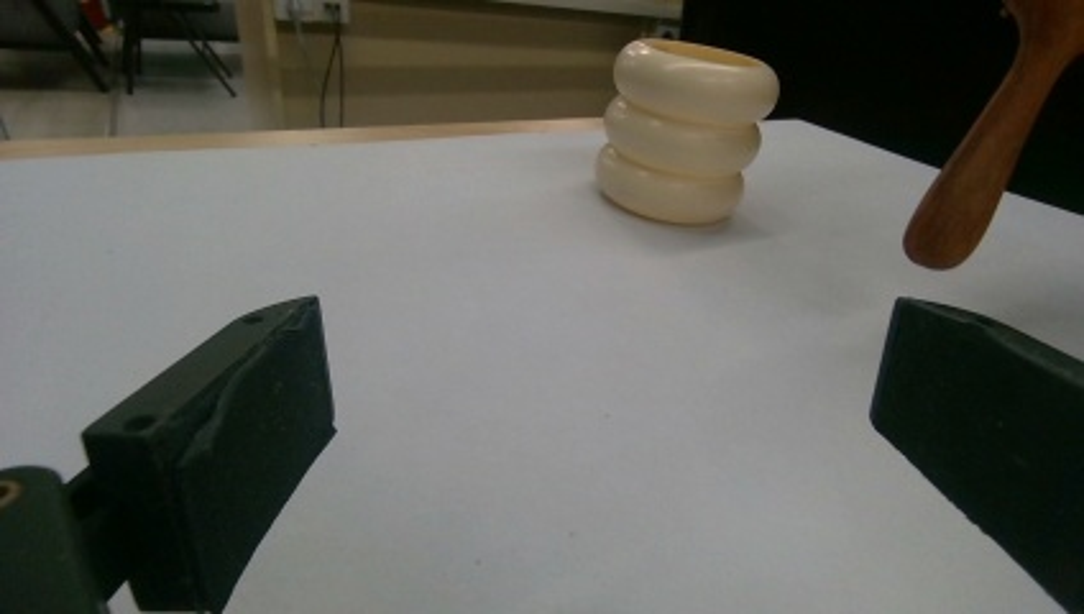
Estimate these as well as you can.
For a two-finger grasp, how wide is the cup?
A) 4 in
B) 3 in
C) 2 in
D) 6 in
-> A)
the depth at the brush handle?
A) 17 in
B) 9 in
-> B)
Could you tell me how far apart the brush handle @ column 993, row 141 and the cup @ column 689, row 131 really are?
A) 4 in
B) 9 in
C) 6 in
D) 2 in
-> C)
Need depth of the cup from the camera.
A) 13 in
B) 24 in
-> A)
